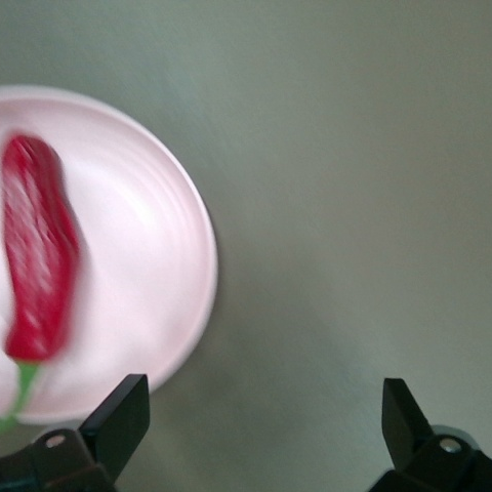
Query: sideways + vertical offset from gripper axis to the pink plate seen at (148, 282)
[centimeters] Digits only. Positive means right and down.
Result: (-8.6, -3.2)
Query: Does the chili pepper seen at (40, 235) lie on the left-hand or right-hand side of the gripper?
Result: left
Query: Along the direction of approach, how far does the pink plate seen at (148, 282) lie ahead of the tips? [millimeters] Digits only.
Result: 106
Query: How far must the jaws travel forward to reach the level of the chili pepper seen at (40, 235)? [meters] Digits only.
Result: 0.067
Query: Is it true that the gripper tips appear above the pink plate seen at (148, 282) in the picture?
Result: no
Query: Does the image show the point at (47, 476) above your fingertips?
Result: no
